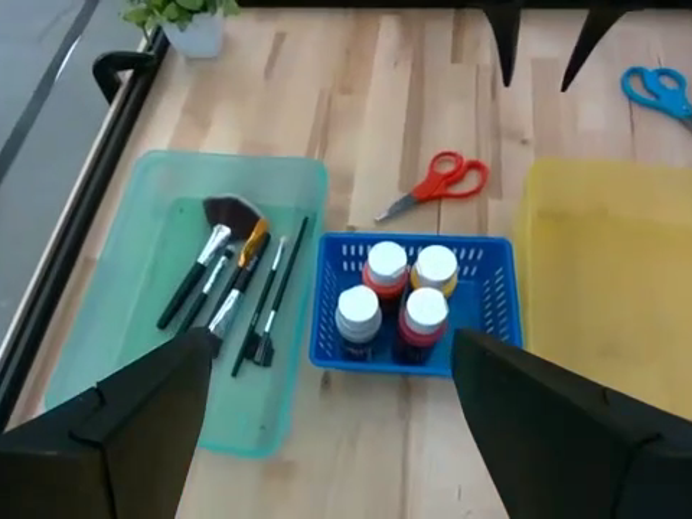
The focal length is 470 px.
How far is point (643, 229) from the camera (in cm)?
41.9
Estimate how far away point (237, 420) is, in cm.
39.2
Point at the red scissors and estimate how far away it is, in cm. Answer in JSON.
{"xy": [433, 189], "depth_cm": 46.0}
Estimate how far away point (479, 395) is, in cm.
9.3
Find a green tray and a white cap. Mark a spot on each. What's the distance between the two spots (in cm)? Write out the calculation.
Green tray: at (160, 229), depth ≈ 48.8 cm
White cap: at (426, 303), depth ≈ 31.1 cm
Gap across the image ≈ 23.4 cm
Depth gap = 48.8 − 31.1 = 17.7 cm
Total distance = √(gap across the image² + depth gap²) = √(23.4² + 17.7²) = 29.3 cm
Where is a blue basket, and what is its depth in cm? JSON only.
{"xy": [483, 302], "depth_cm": 40.1}
